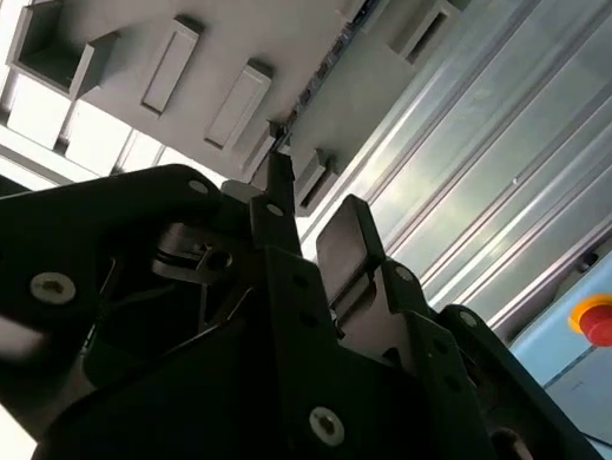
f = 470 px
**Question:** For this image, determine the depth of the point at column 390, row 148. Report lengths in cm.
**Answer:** 31.5cm

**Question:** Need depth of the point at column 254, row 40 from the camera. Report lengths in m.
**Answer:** 0.268m

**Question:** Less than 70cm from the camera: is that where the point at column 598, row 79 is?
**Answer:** yes

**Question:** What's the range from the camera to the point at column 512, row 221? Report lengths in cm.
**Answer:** 34.8cm

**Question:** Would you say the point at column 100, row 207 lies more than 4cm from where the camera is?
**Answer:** yes

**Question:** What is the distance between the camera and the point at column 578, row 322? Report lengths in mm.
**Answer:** 346mm

